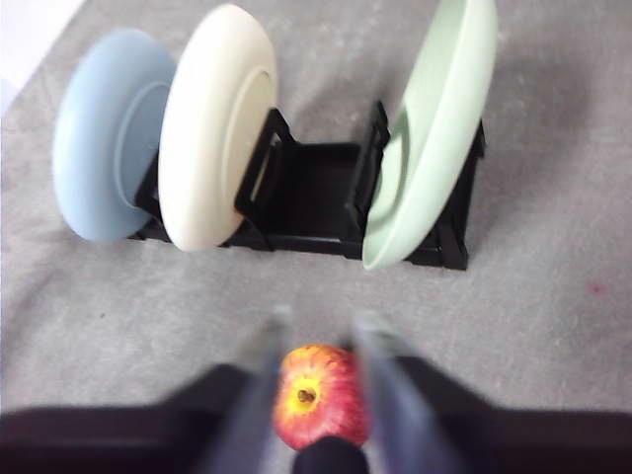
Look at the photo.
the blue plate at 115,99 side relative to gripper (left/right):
left
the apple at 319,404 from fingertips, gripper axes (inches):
left: 0.1, down: 4.8, forward: 4.0
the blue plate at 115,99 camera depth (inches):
14.1
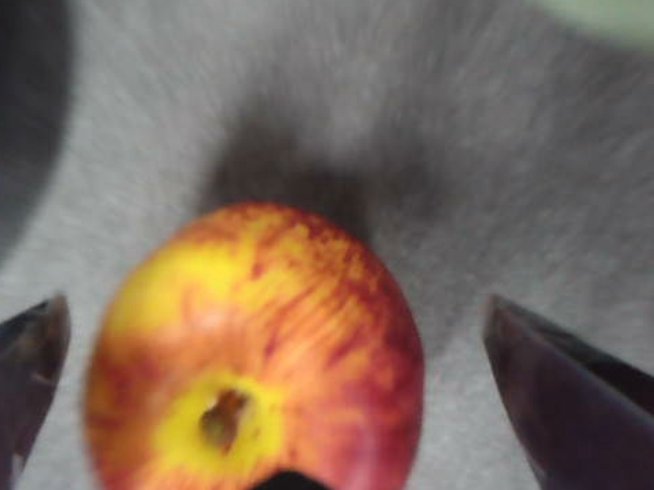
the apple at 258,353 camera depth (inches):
4.2
